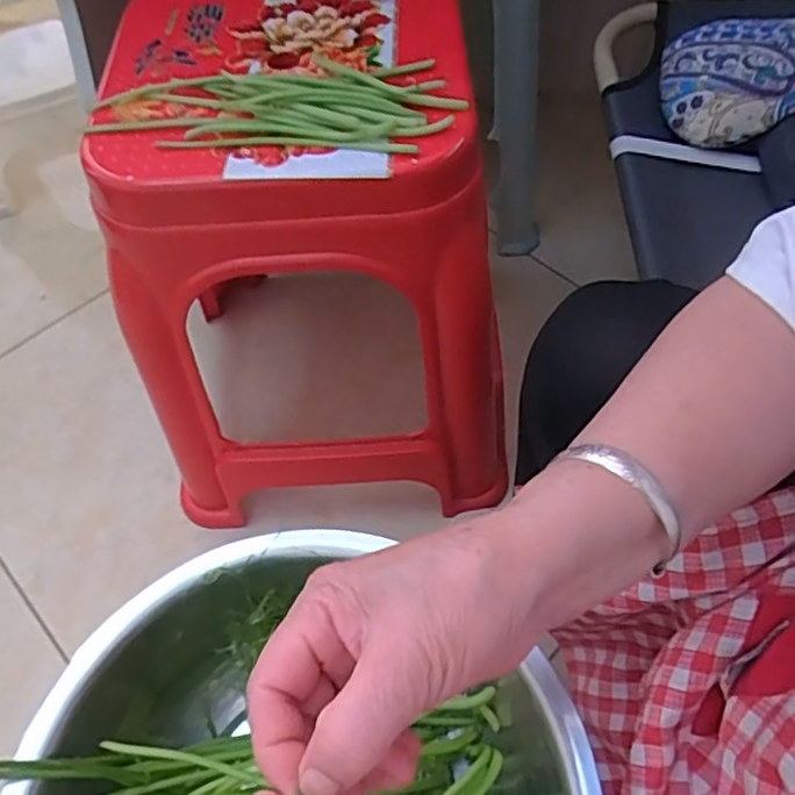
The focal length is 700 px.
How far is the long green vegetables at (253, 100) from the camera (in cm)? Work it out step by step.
Opposite edges: (107, 97), (467, 109)
True size ≈ 26.5 cm
Apparent size = sqrt((467 - 107)^2 + (109 - 97)^2) = 360 px
Depth = focal length * true size / apparent size = 700 * 26.5 / 360 = 51.5 cm
